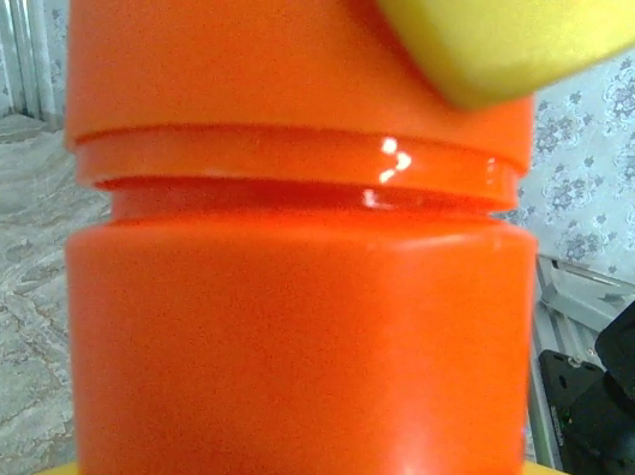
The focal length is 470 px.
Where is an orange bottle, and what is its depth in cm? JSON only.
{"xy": [299, 294], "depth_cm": 4.4}
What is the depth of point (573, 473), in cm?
39.8
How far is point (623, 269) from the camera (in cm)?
66.4
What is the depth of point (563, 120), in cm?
56.3
